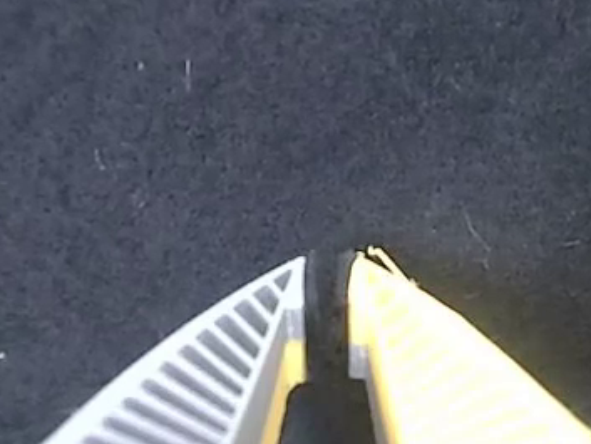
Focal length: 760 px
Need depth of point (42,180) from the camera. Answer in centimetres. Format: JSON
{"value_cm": 13.4}
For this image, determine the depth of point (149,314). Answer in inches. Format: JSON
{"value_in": 5.4}
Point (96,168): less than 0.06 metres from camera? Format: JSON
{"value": false}
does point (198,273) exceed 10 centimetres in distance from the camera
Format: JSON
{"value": true}
